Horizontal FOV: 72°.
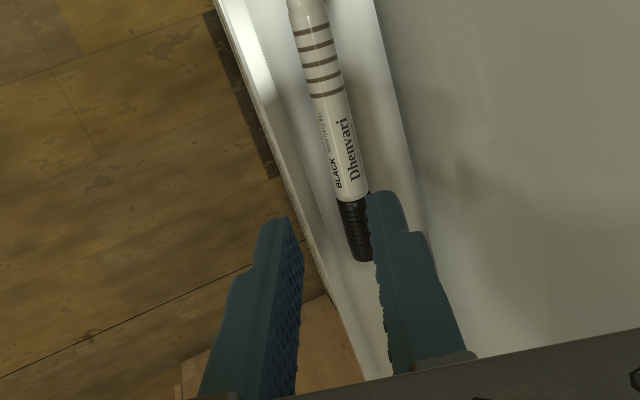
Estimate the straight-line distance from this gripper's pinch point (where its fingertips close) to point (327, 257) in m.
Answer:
0.09

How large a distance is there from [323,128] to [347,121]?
12 millimetres

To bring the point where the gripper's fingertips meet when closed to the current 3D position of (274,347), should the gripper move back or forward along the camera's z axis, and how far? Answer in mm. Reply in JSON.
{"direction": "back", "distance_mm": 51}

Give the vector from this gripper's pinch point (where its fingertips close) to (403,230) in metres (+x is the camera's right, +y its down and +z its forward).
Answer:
(0.019, -0.002, -0.032)

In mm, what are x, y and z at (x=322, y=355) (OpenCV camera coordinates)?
(6, 359, 1015)

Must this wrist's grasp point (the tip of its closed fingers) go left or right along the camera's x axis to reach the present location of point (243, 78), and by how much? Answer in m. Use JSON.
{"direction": "left", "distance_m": 0.167}

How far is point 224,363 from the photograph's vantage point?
0.316 feet

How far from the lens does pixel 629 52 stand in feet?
0.33

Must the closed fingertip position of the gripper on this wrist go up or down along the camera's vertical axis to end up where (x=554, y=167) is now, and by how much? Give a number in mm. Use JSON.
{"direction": "up", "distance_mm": 20}

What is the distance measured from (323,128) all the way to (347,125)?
0.01m

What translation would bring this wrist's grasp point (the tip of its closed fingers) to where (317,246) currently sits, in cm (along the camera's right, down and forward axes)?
(-0.6, 1.5, 8.1)

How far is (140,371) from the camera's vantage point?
1.12m

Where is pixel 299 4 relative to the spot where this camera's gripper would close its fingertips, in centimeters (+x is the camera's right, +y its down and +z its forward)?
(-1.3, -9.3, 3.1)

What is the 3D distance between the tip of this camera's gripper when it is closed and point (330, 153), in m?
0.07

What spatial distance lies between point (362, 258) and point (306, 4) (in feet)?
0.43

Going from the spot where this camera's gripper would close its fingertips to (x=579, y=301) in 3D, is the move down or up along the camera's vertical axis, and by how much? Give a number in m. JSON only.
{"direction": "down", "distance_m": 0.026}

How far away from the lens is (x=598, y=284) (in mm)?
141

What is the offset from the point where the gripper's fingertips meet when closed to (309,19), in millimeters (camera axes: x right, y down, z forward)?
(-9, -87, 33)

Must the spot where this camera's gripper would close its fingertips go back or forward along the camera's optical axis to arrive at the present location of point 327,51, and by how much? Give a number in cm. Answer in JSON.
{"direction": "forward", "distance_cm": 4.0}

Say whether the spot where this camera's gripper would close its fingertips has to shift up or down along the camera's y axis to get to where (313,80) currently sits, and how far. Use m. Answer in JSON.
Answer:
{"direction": "up", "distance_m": 0.064}
